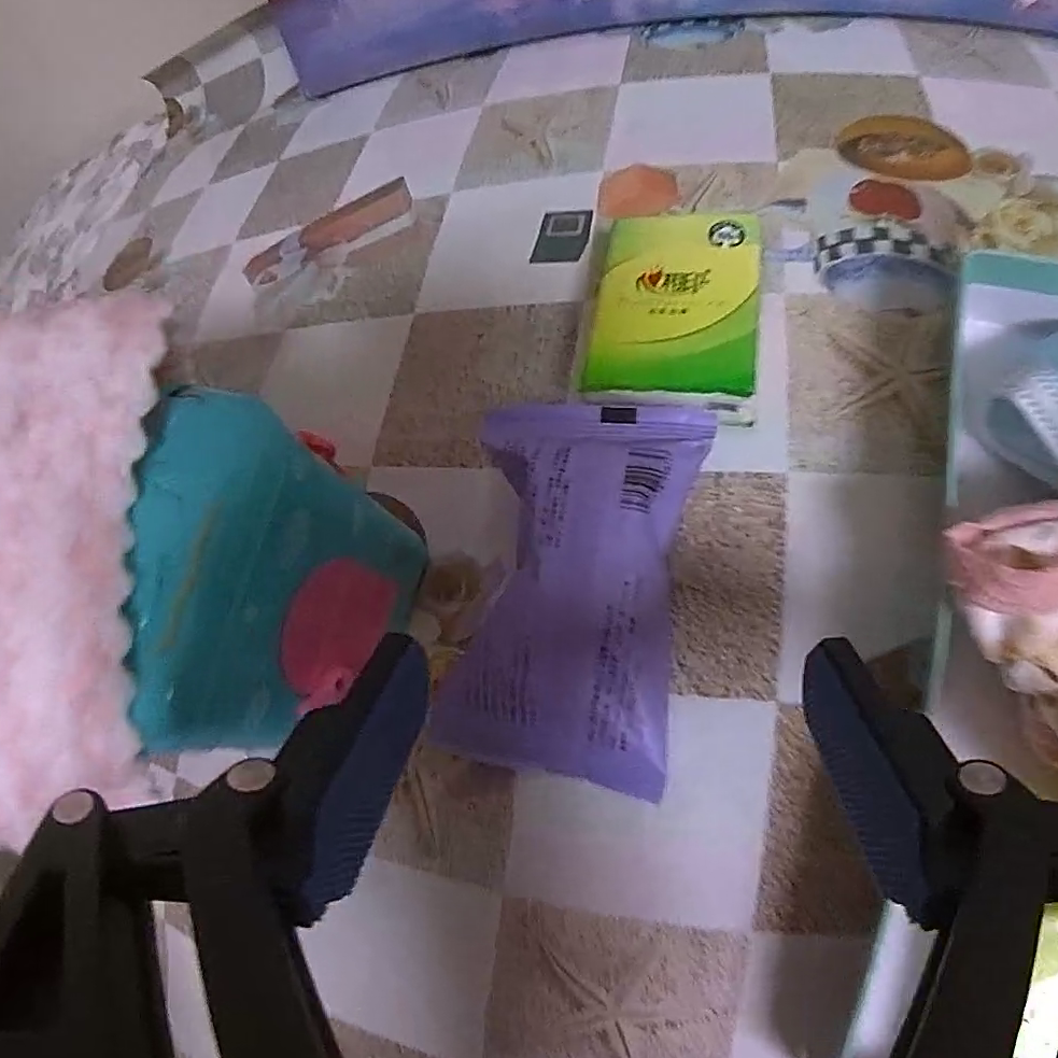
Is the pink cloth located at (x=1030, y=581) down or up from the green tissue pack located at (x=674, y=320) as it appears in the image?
down
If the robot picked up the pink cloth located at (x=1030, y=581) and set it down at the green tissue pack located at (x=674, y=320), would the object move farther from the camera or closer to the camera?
farther
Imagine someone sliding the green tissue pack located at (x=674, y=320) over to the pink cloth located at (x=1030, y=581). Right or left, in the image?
right
